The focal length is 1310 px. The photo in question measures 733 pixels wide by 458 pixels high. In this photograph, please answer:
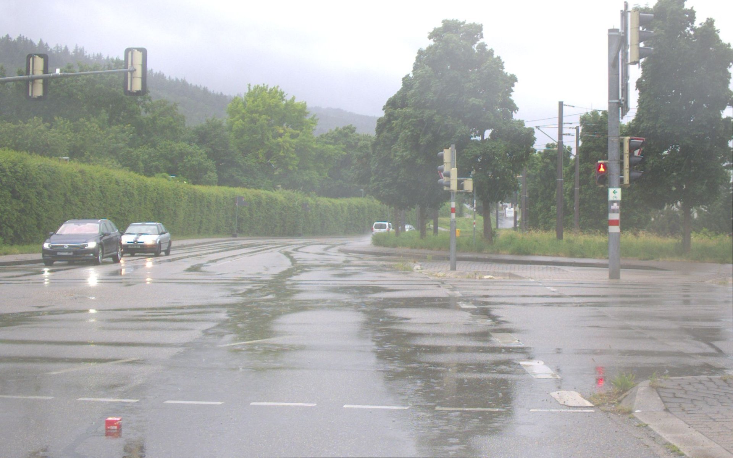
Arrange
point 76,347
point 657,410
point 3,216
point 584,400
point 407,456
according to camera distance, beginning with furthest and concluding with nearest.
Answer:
point 3,216 → point 76,347 → point 584,400 → point 657,410 → point 407,456

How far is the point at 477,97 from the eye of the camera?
2059 inches

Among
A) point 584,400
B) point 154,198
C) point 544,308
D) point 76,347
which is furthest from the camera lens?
point 154,198

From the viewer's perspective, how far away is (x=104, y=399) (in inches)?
415

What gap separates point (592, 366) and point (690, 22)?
110ft

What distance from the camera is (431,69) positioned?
212 ft

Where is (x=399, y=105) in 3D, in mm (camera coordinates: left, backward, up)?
(-1737, -64954, 5841)

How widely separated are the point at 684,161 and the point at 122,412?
37950 millimetres

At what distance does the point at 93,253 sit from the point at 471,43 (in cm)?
1909

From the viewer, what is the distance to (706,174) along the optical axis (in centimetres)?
4684

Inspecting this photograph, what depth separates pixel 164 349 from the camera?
46.5 ft

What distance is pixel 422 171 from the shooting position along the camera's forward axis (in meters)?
54.6

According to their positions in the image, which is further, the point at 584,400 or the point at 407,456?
the point at 584,400

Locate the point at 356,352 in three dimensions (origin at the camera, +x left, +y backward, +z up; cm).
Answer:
(8, -1414, -138)

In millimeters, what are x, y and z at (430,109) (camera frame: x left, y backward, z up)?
(-2706, -53499, 4667)

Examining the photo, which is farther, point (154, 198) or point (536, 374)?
point (154, 198)

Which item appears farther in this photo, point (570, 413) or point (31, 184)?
point (31, 184)

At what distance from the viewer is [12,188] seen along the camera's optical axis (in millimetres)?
52364

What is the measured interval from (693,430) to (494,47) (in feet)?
147

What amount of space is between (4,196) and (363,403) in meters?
43.5

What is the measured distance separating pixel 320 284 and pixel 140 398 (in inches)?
670

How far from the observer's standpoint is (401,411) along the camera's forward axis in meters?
9.94

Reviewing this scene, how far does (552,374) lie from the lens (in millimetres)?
12165
